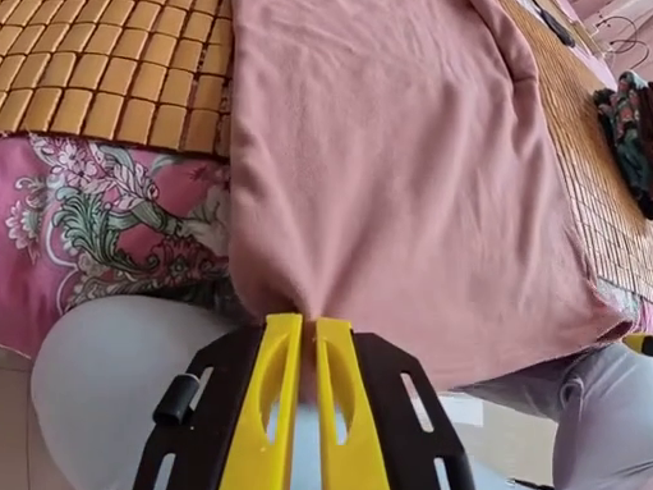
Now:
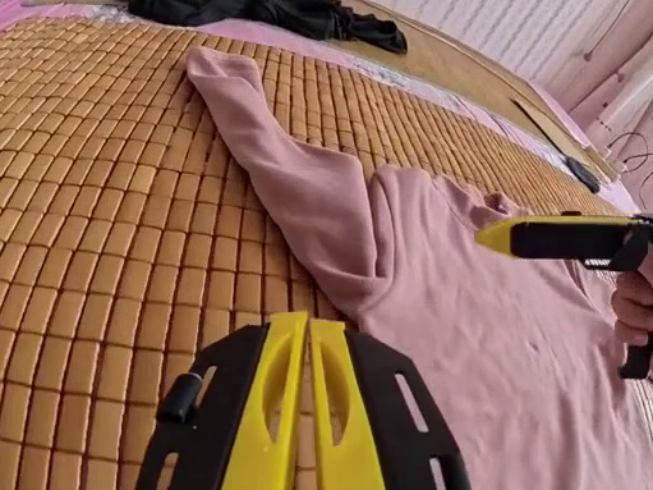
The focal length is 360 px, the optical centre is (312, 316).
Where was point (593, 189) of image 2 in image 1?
[565, 42]
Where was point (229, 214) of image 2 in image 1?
out of view
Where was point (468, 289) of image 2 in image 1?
out of view
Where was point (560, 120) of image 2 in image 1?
out of view
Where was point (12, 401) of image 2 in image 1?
out of view
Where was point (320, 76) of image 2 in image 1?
out of view
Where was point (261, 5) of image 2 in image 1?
out of view
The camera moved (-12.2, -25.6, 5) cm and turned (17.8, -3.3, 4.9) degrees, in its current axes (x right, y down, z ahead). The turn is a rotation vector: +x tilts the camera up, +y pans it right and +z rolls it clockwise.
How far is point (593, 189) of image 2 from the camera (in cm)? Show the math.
In image 1: (565, 42)
Lens distortion: too large to triangulate
Estimated depth: about 91.3 cm
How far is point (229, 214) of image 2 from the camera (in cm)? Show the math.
In image 1: out of view, so can't triangulate
Estimated depth: about 35.2 cm
